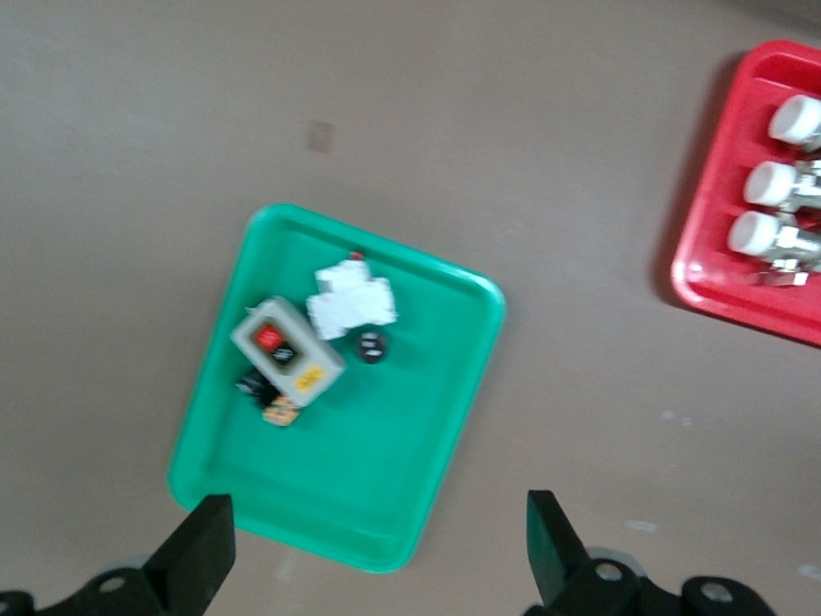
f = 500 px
Since the plain red tray at (711,276) won't move, the green tray at (340,484) must go to the right in the image to meet it.
the on-screen vertical direction for getting the green tray at (340,484) to the plain red tray at (711,276) is up
